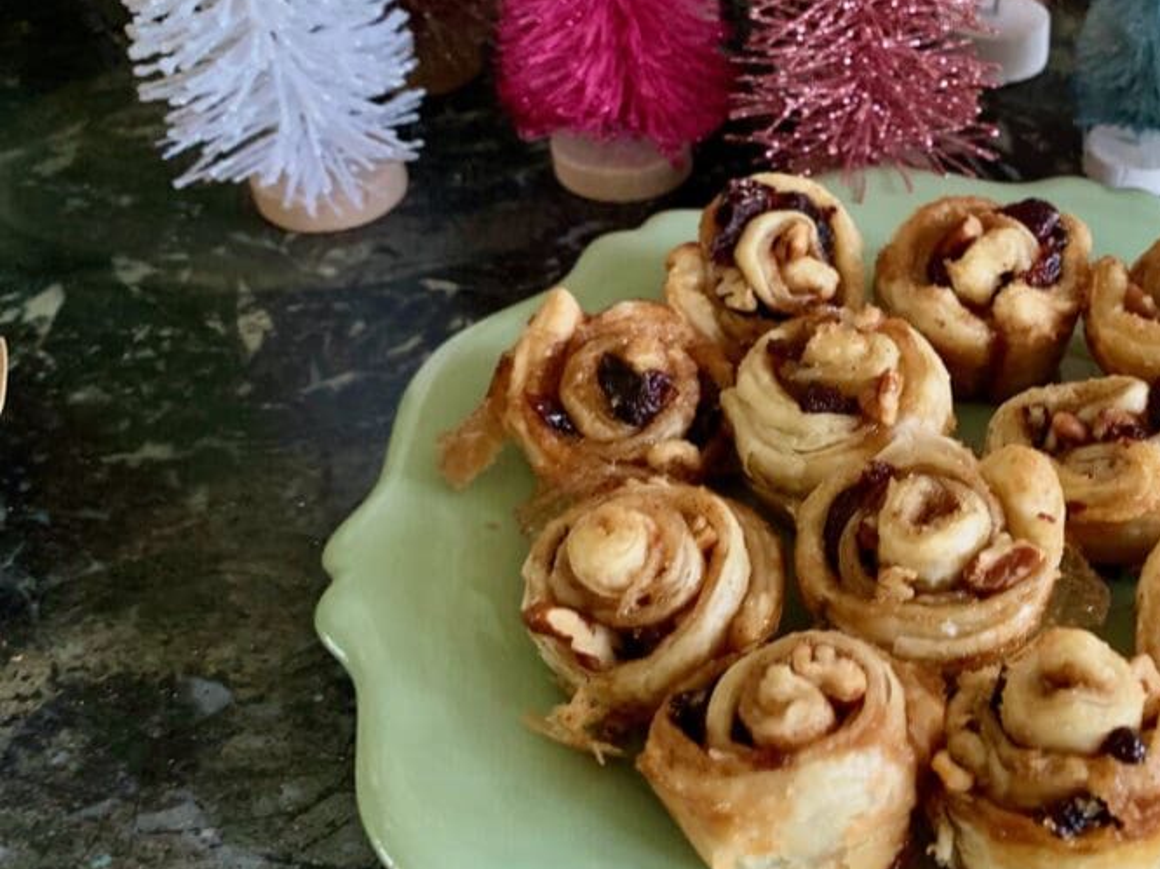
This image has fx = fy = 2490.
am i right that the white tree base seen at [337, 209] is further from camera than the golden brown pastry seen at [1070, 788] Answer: yes
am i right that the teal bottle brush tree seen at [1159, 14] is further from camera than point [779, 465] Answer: yes
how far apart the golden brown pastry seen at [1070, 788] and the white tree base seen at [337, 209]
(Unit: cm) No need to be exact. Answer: 27 cm
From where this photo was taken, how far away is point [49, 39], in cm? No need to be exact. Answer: 69 cm
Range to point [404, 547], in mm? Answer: 510 mm
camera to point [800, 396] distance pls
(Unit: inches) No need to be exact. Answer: 20 in
